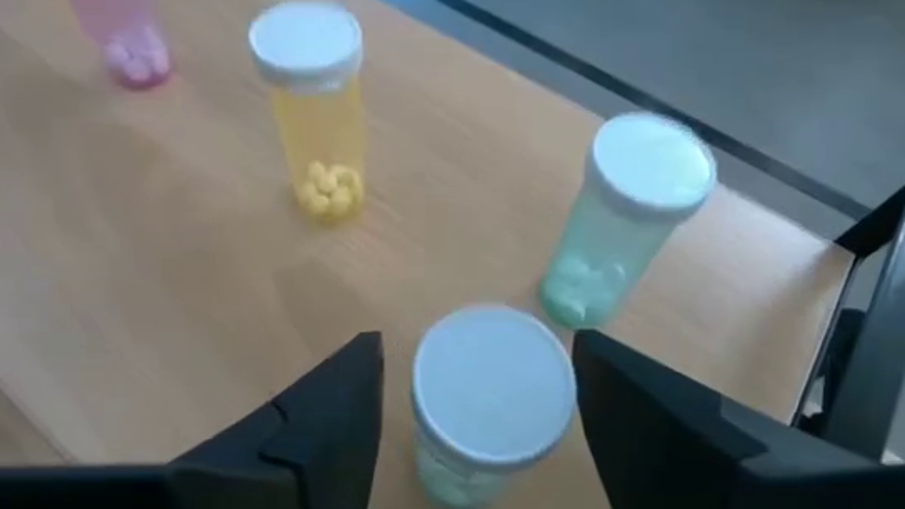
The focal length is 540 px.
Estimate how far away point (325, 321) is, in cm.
15.5
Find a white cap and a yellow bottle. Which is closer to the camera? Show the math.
White cap: pixel (494, 391), depth ≈ 8.3 cm
Yellow bottle: pixel (304, 35), depth ≈ 12.6 cm
Depths: 8.3 < 12.6
Closer: white cap
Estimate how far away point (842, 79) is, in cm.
182.5
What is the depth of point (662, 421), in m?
0.072
